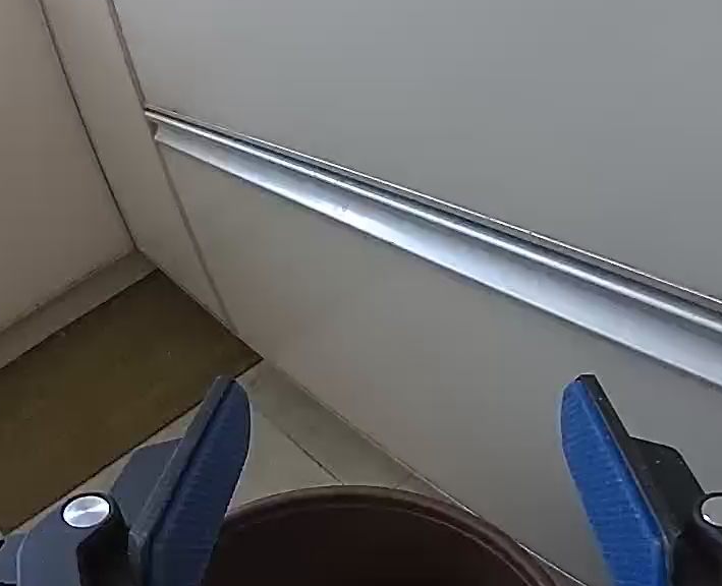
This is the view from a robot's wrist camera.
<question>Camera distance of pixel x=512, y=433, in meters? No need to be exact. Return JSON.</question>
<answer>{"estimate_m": 0.40}</answer>
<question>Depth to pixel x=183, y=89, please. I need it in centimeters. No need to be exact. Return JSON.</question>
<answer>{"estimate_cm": 52}</answer>
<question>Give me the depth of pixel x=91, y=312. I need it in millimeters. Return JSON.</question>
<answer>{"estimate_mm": 1105}</answer>
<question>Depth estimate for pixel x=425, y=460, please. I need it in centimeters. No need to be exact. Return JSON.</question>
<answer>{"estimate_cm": 56}</answer>
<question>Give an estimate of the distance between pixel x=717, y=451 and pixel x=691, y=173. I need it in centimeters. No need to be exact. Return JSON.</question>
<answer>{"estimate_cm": 14}</answer>
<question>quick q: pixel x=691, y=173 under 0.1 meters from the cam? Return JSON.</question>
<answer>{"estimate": false}</answer>
